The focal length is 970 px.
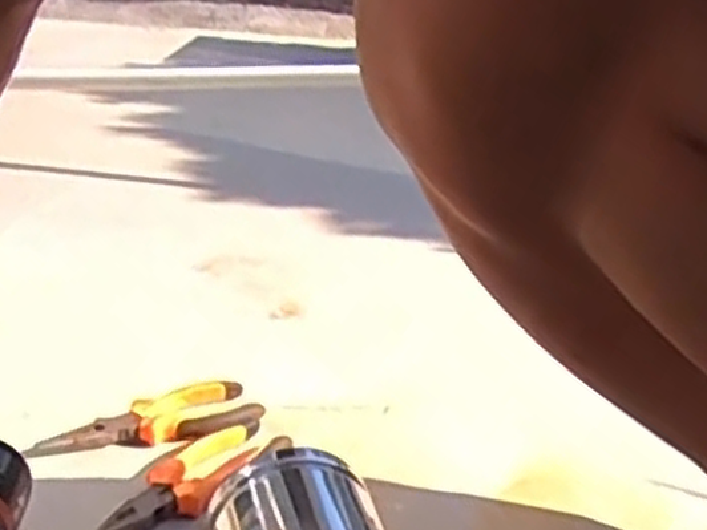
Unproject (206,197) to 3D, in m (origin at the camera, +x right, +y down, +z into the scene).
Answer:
(-0.185, -0.086, 1.224)

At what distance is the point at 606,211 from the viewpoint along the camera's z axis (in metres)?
0.262

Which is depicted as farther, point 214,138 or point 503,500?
point 214,138

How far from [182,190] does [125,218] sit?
0.104 m

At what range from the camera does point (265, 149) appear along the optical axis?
140.6 centimetres

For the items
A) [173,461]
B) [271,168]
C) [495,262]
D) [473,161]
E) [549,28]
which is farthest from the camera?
[271,168]

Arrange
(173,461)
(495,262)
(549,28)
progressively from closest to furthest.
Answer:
(549,28)
(495,262)
(173,461)

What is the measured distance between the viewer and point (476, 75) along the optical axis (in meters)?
0.240

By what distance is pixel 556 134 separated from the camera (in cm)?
24.7

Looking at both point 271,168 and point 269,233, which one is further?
point 271,168

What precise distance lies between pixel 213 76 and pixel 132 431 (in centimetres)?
60.9

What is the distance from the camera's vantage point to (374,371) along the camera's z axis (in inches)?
35.43

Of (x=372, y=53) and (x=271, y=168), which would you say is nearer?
(x=372, y=53)

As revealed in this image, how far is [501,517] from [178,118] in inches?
40.89

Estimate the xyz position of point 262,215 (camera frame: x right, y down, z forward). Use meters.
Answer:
(-0.110, -0.060, 1.178)

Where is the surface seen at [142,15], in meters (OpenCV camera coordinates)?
(-0.528, -0.626, 2.421)

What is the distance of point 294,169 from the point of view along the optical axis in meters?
1.397

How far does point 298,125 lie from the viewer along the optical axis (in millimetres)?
1438

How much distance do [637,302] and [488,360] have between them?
0.669 m

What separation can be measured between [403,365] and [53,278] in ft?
1.272

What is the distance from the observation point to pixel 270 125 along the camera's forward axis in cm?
143.8

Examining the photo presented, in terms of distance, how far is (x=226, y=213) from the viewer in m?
1.191

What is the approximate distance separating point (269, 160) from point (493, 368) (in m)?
0.573
